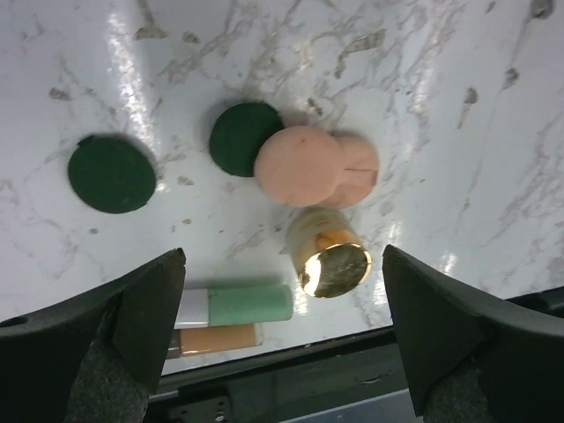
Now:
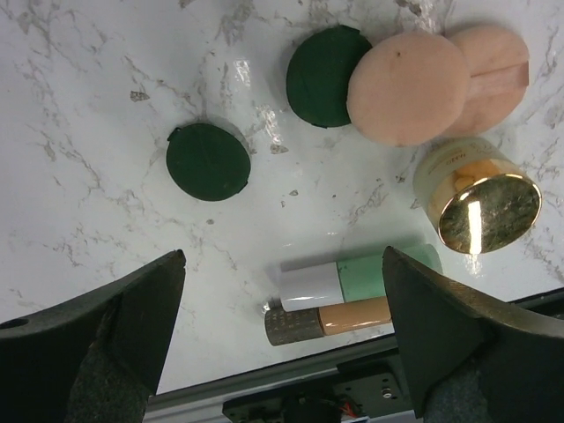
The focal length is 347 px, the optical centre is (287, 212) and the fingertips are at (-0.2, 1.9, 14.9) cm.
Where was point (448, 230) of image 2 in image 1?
[307, 276]
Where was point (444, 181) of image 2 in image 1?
[311, 239]
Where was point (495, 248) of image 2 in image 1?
[335, 295]
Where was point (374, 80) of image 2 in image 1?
[281, 153]
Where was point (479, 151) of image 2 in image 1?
[339, 222]
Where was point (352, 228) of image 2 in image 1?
[228, 261]
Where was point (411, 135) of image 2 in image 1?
[296, 199]
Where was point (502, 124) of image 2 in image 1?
[355, 206]
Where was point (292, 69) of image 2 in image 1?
[220, 122]
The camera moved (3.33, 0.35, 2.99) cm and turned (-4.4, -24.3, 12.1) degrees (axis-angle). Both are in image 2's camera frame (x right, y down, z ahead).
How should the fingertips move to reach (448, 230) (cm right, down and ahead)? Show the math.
Same point in image 1: (307, 276)
Lens distortion: small
With the camera's turn undone = (307, 276) rotated by (4.4, 24.3, -12.1) degrees = (479, 232)
Parallax in x = 479 - 448 = 31 px
Pixels from centre = 479 - 287 = 192 px
Depth = (focal length * move right - pixels from centre * move ahead) / parallax = (347 * 3.33 - 192 * 2.99) / 31 = (1155.51 - 574.08) / 31 = 581.43 / 31 = 18.8 cm
Right of the camera = (x - centre x) * depth / focal length = (448 - 287) * 18.8 / 347 = 8.7 cm
Down from the camera = (y - centre y) * depth / focal length = (230 - 212) * 18.8 / 347 = 1.0 cm
From the fingertips = (right, down, depth) - fingertips = (8.7, 1.0, 18.8) - (-0.2, 1.9, 14.9) = (8.9, -0.9, 3.9) cm
Between the fingers? no
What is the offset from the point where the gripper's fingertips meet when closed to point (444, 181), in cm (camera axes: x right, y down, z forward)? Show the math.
Same point in image 1: (311, 239)
Lens distortion: small
With the camera's turn undone = (311, 239) rotated by (4.4, 24.3, -12.1) degrees = (475, 190)
Parallax in x = 475 - 444 = 31 px
Pixels from centre = 475 - 287 = 188 px
Depth = (focal length * move right - pixels from centre * move ahead) / parallax = (347 * 3.33 - 188 * 2.99) / 31 = (1155.51 - 562.12) / 31 = 593.39 / 31 = 19.1 cm
Right of the camera = (x - centre x) * depth / focal length = (444 - 287) * 19.1 / 347 = 8.6 cm
Down from the camera = (y - centre y) * depth / focal length = (181 - 212) * 19.1 / 347 = -1.7 cm
From the fingertips = (right, down, depth) - fingertips = (8.6, -1.7, 19.1) - (-0.2, 1.9, 14.9) = (8.8, -3.6, 4.2) cm
Between the fingers? no
